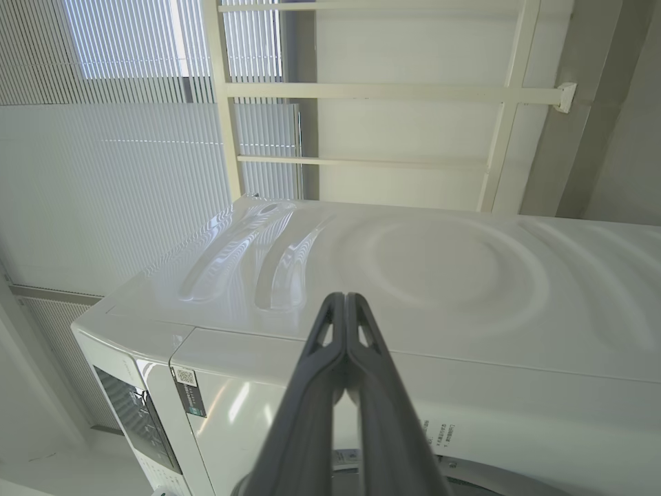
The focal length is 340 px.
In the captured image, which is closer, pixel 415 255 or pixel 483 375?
pixel 483 375

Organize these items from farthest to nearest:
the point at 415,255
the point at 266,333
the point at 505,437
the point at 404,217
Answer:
the point at 404,217 → the point at 415,255 → the point at 266,333 → the point at 505,437

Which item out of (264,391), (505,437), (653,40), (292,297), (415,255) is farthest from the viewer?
(653,40)

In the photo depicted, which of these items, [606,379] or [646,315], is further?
[646,315]

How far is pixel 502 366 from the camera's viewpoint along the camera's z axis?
251mm

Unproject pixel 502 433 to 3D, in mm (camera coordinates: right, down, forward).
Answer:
(112, 121, 218)

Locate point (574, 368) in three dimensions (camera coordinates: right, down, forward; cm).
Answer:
(18.0, 8.9, 24.6)

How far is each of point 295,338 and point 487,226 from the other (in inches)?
11.52

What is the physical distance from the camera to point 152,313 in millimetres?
310

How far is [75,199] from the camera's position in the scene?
1.143m

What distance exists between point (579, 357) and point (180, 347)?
31.3 centimetres

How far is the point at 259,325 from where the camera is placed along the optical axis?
11.52 inches

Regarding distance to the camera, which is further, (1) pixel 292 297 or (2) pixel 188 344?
(1) pixel 292 297

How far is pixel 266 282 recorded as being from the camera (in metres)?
0.344

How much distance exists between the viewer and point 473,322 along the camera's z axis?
0.292 meters

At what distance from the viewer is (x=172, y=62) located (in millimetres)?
881

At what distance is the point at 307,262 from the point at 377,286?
8.4 centimetres

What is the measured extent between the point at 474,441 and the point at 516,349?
8.0 cm

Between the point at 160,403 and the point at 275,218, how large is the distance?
0.248m

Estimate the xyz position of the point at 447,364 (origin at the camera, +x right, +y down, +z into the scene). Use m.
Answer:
(0.087, 0.088, 0.255)

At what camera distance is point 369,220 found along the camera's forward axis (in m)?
0.451

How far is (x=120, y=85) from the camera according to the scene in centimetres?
92.8

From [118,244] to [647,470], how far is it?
137.3cm
